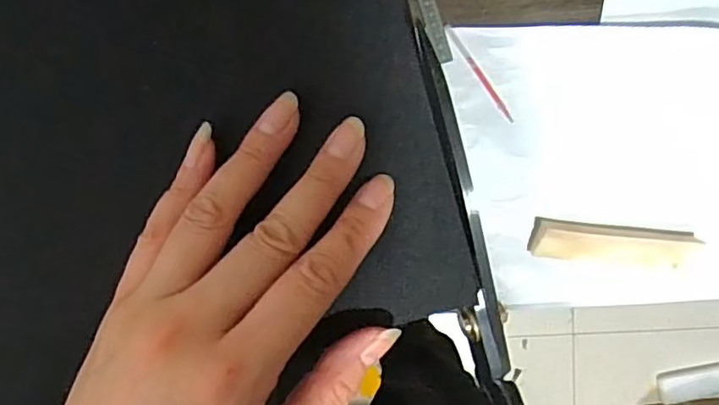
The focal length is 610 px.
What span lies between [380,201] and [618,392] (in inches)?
51.15

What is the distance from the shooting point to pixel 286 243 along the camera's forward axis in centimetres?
20.5

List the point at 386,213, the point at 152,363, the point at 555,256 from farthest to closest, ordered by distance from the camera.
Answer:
the point at 555,256 → the point at 386,213 → the point at 152,363

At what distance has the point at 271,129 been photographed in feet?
0.708

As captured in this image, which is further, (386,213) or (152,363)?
(386,213)

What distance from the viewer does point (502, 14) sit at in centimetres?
55.0

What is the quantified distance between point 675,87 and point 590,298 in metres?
0.209

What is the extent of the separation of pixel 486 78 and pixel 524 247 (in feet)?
0.523

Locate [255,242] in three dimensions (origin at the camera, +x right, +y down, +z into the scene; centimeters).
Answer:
(-3.5, 1.3, 20.5)

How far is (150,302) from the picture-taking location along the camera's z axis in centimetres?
19.8

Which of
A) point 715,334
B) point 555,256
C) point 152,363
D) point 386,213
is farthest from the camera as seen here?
point 715,334

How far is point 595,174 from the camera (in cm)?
57.5

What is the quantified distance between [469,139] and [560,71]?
0.104 meters

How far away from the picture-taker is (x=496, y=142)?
557mm

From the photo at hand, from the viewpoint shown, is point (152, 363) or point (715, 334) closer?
point (152, 363)

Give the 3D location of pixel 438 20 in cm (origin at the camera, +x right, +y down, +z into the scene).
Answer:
(7.1, -16.4, 54.9)

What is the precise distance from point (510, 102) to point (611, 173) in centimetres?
12.1

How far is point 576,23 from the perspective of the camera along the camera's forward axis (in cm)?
55.0

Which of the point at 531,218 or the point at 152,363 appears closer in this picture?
the point at 152,363

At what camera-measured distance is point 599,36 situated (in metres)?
0.553

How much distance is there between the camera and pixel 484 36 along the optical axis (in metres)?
0.548

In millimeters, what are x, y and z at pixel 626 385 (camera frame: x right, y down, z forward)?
(578, 397, 1318)

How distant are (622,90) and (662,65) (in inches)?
1.64
